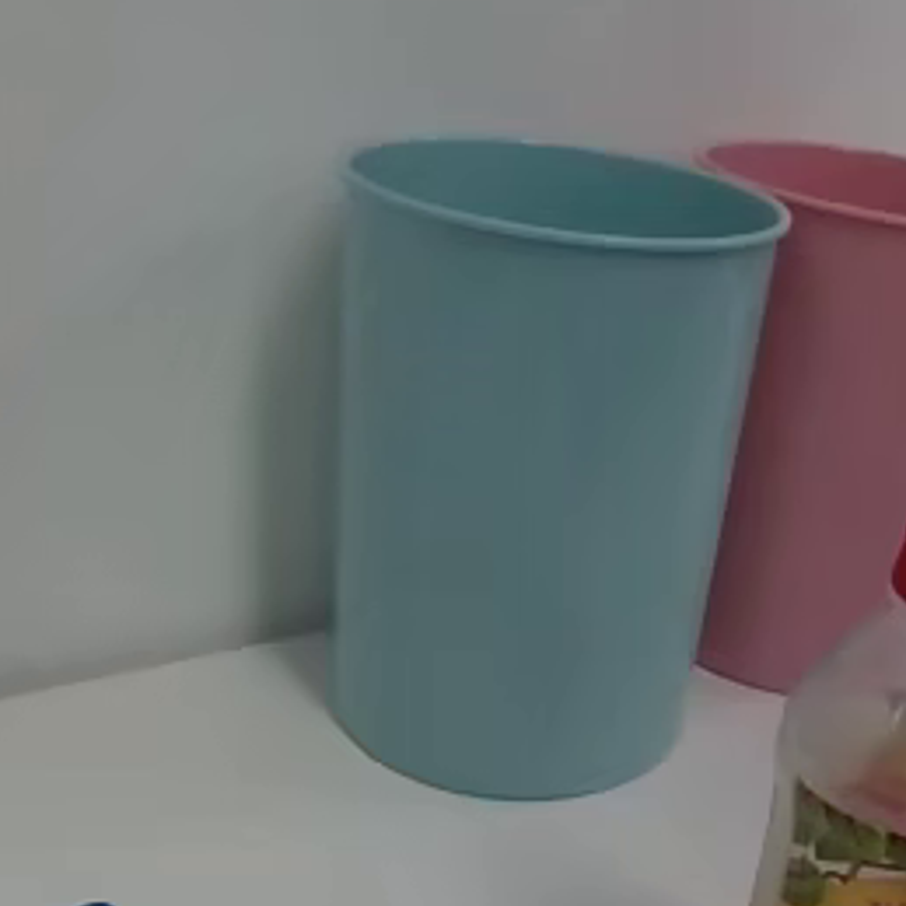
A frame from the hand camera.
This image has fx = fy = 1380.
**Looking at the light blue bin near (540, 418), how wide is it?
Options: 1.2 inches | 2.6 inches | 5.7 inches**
5.7 inches

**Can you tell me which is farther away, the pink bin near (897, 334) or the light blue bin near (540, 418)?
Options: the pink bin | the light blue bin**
the pink bin

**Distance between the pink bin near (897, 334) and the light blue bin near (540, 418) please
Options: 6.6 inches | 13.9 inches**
6.6 inches

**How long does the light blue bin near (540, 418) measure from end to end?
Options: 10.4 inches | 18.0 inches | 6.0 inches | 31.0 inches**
10.4 inches

